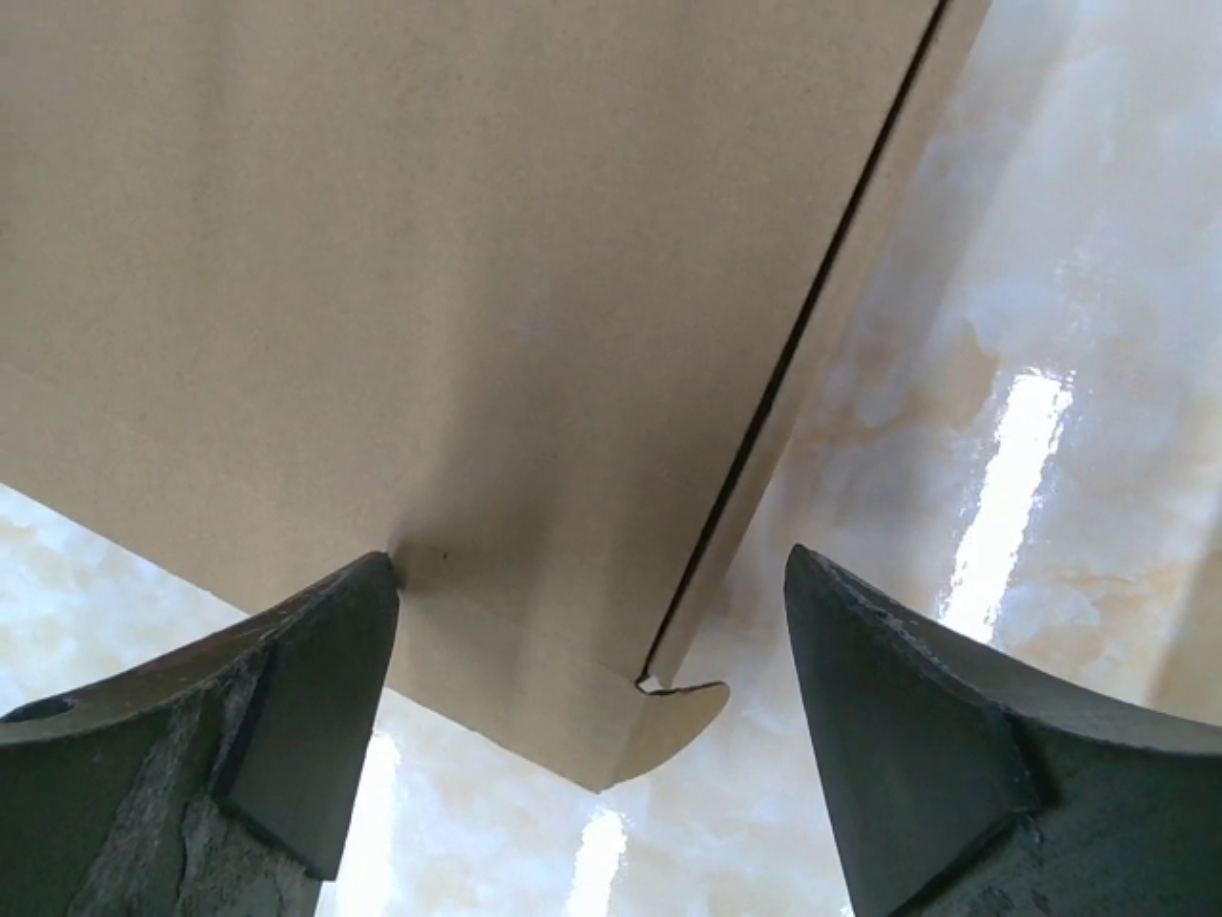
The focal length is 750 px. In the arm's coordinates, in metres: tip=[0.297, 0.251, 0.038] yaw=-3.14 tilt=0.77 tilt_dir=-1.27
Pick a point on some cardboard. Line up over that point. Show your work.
Cardboard: at (434, 285)
Spot straight below the gripper: (592, 566)
Offset right in the image ≈ -0.031 m
Offset up in the image ≈ 0.054 m
Image right, in the arm's axes = (cos(yaw), sin(yaw)) = (cos(-3.14), sin(-3.14)) = (-1.000, -0.002)
Image up, in the arm's axes = (-sin(yaw), cos(yaw)) = (0.002, -1.000)
Move = offset right × image right + offset up × image up = -0.031 × (-1.000, -0.002) + 0.054 × (0.002, -1.000) = (0.031, -0.054) m
New position = tip + move = (0.297, 0.251) + (0.031, -0.054) = (0.328, 0.197) m
Length of the move = √(0.031² + (-0.054)²) = 0.062 m
Lined up to begin with (within 0.02 m)? 0.062 ≥ 0.02, so no
